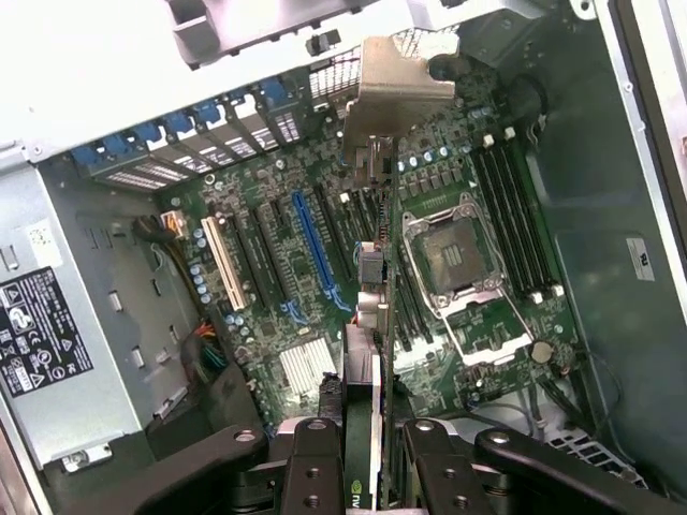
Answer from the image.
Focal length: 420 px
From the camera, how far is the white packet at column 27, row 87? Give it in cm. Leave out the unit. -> no white packet in view
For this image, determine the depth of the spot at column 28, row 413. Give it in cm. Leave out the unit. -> 24.1
